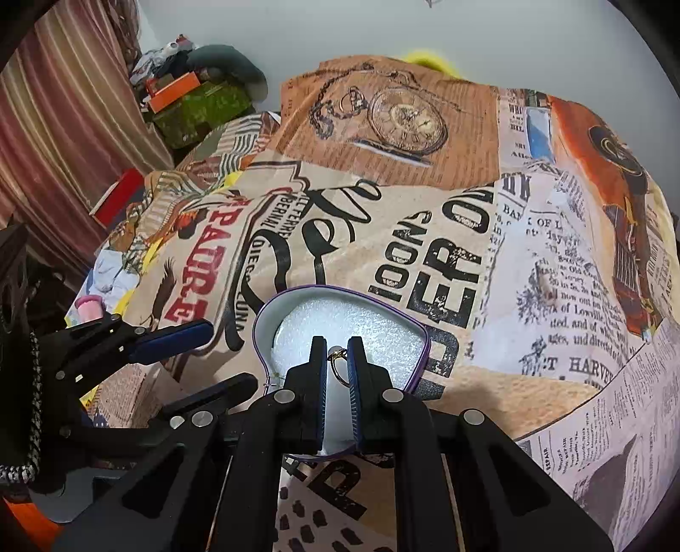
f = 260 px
Query: camera distance: the point at (455, 272) less than the point at (473, 100)?
Result: Yes.
Query: Give me the direct distance from the point at (455, 272) to the point at (245, 164). In centimeters, please.
Result: 73 cm.
Query: What depth would a depth sensor at the camera report for the point at (170, 151)? In centimeters, please.
Result: 130 cm.
Query: What's the length of the vector from the point at (170, 151) to the point at (281, 423)? In centimeters, please.
Result: 182 cm.
